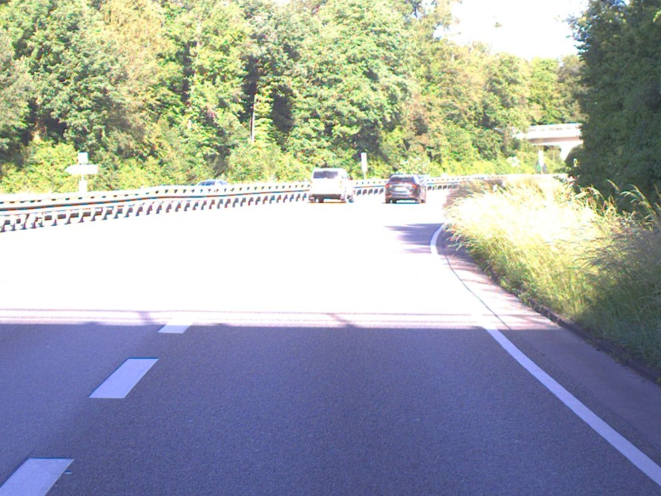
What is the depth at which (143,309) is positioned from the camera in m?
23.3

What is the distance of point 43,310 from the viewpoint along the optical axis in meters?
23.0

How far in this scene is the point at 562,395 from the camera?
1485 cm

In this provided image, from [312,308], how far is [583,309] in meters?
3.27

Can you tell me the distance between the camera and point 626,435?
1266 centimetres

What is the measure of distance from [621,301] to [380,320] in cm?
371

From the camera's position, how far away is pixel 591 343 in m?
19.3

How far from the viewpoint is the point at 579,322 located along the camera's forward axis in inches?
856

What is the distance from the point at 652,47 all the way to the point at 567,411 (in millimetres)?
39561

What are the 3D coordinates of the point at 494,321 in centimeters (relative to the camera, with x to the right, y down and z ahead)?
(174, 78, 2236)

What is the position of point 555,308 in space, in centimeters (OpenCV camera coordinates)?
(260, 70, 2433)

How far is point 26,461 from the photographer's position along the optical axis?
11215 mm

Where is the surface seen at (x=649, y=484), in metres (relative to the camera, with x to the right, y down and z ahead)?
(1.61, 1.19, 10.67)

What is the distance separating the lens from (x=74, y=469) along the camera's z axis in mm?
10912

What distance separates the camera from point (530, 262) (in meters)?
30.1
